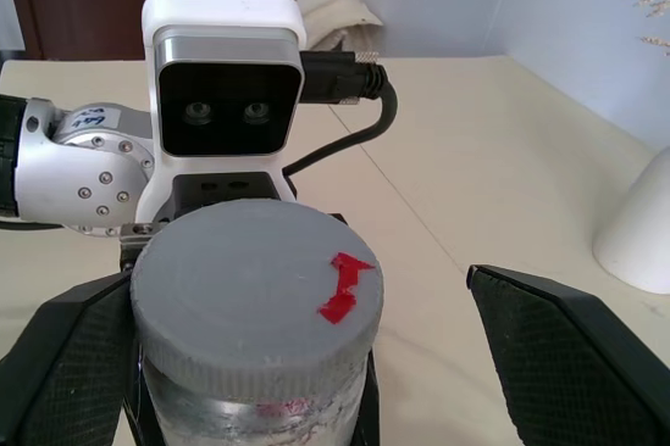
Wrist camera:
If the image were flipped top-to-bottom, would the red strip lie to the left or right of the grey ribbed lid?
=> right
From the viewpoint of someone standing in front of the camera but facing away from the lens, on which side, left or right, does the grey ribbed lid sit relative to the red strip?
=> left
